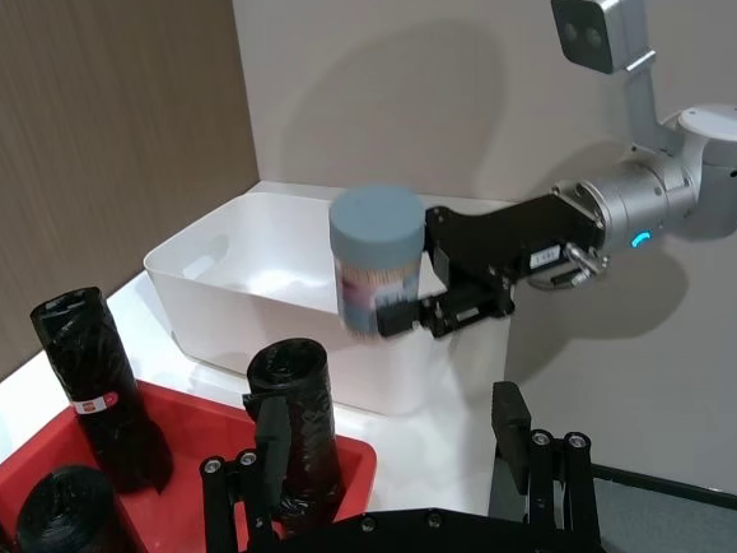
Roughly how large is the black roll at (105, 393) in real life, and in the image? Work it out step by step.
Actual size ≈ 15.6 cm
Edge pixels: (61, 296), (147, 486)
Size in the image = √((147 − 61)² + (486 − 296)²) = 209 px
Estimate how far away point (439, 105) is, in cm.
79.1
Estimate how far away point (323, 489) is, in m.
0.315
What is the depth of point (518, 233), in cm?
30.3
